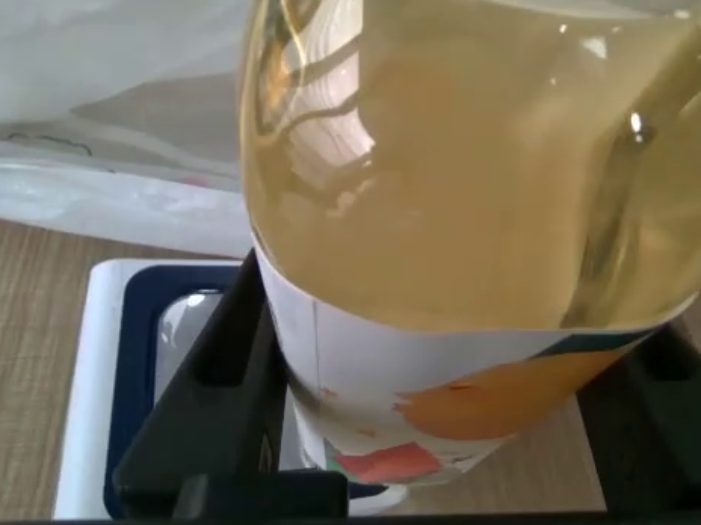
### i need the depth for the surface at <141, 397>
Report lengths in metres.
0.18 m

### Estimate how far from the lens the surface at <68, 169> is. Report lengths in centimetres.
20 cm

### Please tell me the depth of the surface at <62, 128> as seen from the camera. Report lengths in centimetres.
26 cm

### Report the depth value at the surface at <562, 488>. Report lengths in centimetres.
23 cm

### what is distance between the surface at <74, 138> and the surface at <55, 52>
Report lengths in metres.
0.04 m

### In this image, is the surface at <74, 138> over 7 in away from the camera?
Yep

